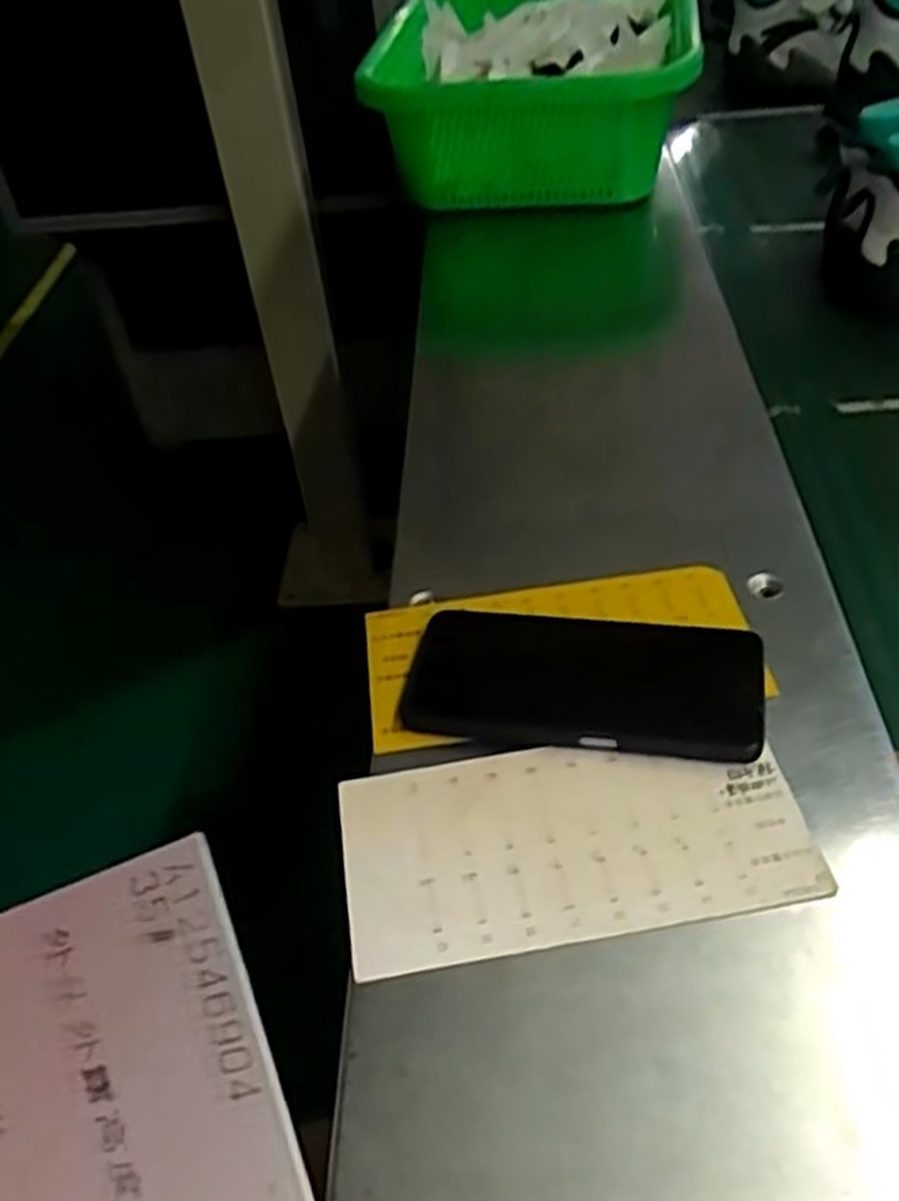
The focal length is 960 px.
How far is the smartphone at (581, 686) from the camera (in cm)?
46.4
